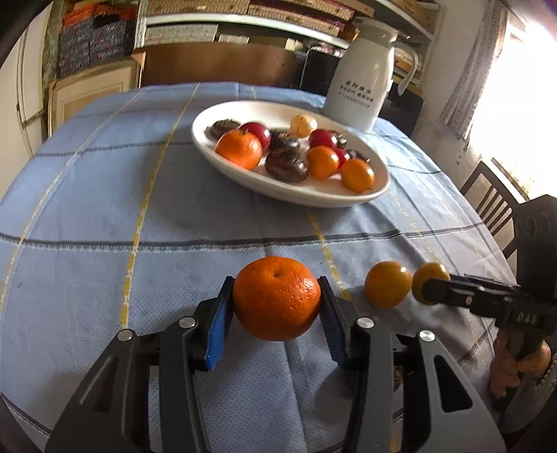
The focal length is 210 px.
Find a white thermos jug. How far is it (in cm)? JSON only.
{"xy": [360, 84], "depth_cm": 37.0}
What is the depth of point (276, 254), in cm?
16.7
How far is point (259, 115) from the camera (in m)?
0.317
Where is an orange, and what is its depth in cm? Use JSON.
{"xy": [275, 293], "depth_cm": 9.4}
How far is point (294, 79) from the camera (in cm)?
100.7
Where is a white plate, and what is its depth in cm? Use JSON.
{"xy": [312, 192], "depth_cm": 16.5}
